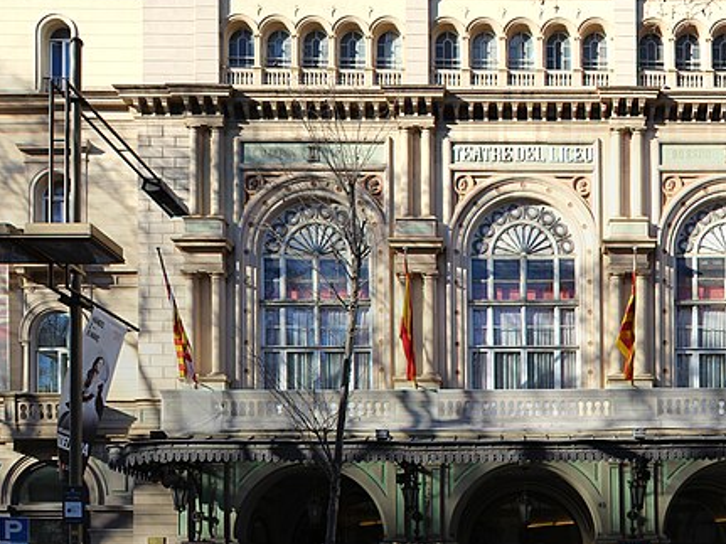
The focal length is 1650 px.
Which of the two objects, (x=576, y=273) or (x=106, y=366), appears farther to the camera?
(x=576, y=273)

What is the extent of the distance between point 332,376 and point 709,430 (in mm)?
9229

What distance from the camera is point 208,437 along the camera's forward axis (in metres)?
38.0

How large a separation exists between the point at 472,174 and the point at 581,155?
9.18 feet

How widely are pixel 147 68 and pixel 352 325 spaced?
45.0 ft

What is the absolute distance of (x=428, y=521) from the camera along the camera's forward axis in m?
38.9

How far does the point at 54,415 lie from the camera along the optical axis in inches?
1583

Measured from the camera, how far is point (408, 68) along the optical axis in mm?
41193

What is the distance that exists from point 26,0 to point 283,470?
13.7m

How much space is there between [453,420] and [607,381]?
4.23 meters

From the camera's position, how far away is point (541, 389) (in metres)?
39.3

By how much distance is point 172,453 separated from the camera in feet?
124

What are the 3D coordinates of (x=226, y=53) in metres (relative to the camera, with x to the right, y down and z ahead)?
(-3.42, -5.52, 41.70)

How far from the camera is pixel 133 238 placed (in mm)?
41466

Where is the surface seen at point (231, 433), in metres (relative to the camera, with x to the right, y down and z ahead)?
(-2.97, 3.68, 38.19)

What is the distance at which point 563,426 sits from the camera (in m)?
38.4

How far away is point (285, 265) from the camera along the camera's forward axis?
41.3 m

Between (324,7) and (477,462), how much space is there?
12.2 m

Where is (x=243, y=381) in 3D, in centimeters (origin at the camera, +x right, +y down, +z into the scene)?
(-290, 267, 4084)

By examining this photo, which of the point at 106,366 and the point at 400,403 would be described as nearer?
the point at 106,366
